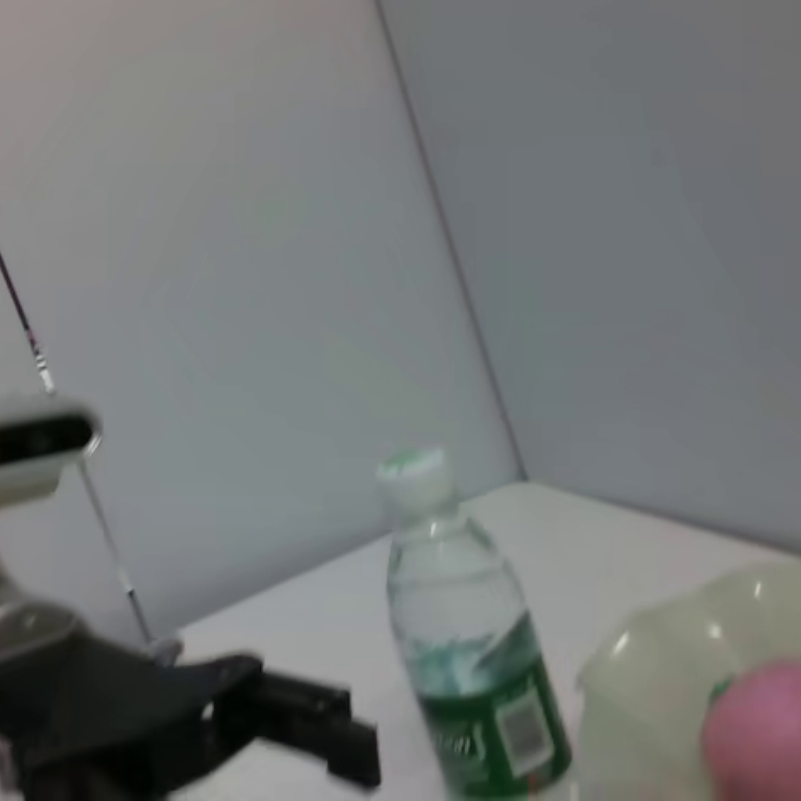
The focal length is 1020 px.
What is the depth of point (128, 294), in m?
0.79
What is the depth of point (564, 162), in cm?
69.6
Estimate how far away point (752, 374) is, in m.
0.61
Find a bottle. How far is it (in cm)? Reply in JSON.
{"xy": [465, 664], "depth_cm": 42.2}
